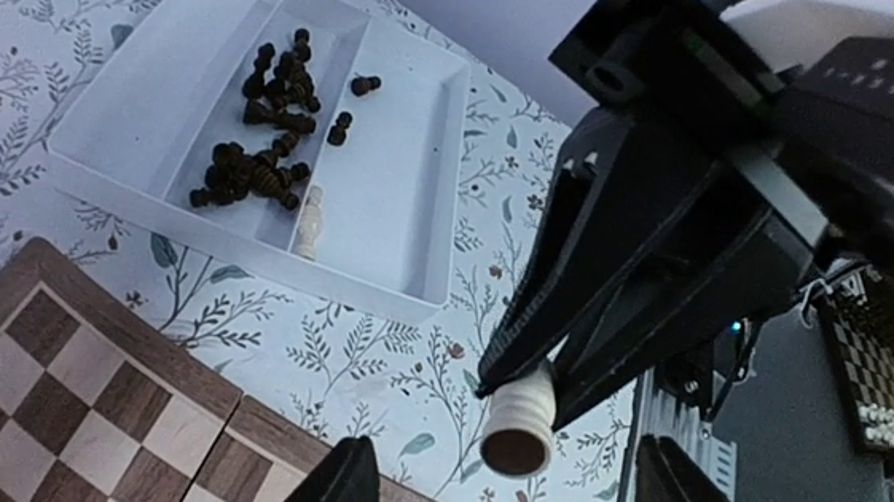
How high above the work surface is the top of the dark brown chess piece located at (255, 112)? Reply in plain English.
Its top is 1.8 cm up.
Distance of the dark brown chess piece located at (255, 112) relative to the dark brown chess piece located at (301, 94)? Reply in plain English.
Somewhere around 4.4 cm.
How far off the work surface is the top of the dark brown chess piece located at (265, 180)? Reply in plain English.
It reaches 1.8 cm.
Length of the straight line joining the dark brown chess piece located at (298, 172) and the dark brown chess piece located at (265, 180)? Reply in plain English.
Looks like 3.0 cm.
